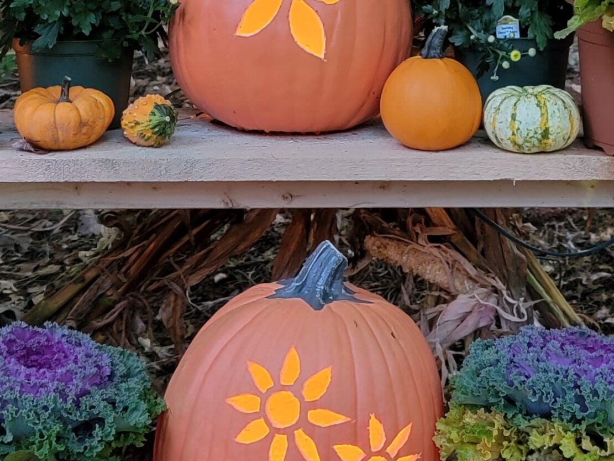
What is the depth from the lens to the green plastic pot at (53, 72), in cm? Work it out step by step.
Edges: (13, 48), (130, 85)
Real size across the view: about 25.1 cm
Size in the image = sqrt((130 - 13)^2 + (85 - 48)^2) = 123 px
Focal length: about 1220 px
Depth = focal length * real size / size in the image = 1220 * 25.1 / 123 = 249.0 cm
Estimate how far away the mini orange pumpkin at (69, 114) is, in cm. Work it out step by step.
Edges: (13, 114), (114, 114)
Real size across the view: about 19.3 cm
Size in the image = 114 - 13 = 101 px
Depth = focal length * real size / size in the image = 1220 * 19.3 / 101 = 233.1 cm
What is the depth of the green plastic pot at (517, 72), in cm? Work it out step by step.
Edges: (460, 59), (572, 42)
Real size across the view: about 23.2 cm
Size in the image = sqrt((572 - 460)^2 + (59 - 42)^2) = 113 px
Depth = focal length * real size / size in the image = 1220 * 23.2 / 113 = 250.5 cm
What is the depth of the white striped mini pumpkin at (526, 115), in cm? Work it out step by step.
Edges: (482, 118), (581, 118)
Real size across the view: about 18.7 cm
Size in the image = 581 - 482 = 99 px
Depth = focal length * real size / size in the image = 1220 * 18.7 / 99 = 230.4 cm
